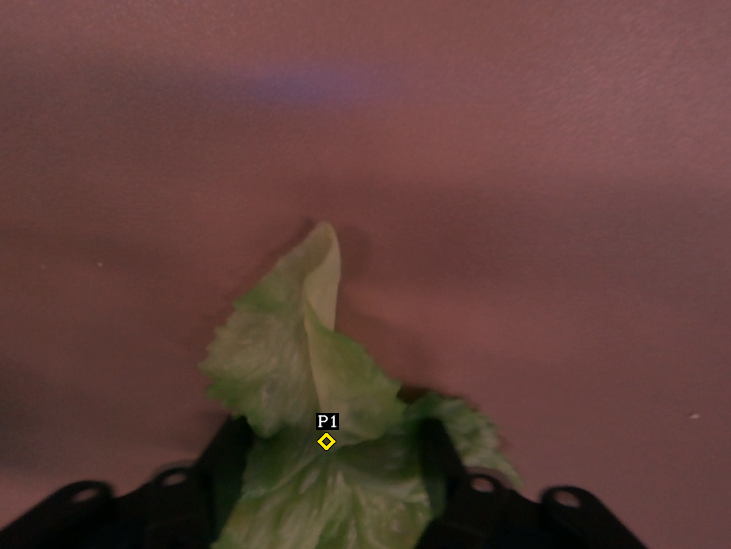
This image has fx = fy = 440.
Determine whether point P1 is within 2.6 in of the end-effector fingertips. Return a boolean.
True
